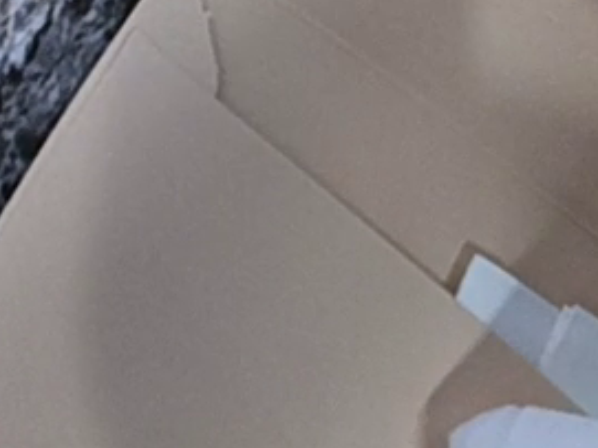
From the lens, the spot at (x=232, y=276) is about 3.7 in away.
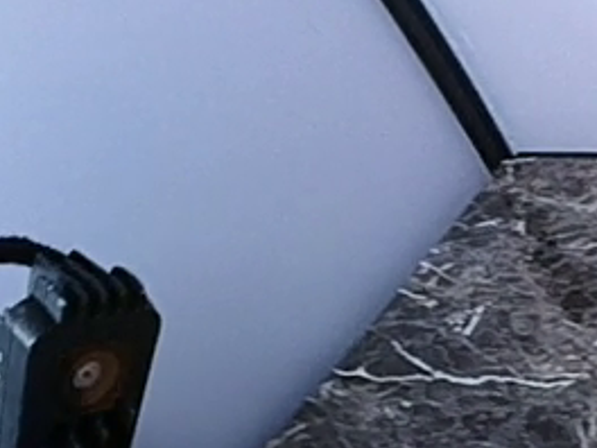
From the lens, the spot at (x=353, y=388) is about 30.0 in away.
